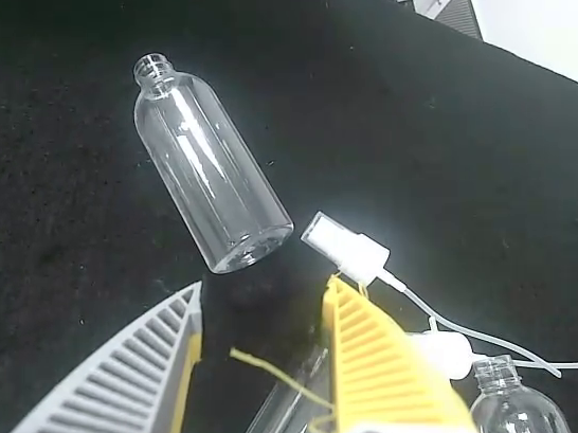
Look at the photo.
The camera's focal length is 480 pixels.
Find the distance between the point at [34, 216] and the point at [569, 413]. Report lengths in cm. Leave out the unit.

28.9

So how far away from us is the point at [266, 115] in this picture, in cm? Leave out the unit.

29.0

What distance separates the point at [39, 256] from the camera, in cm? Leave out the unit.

19.7

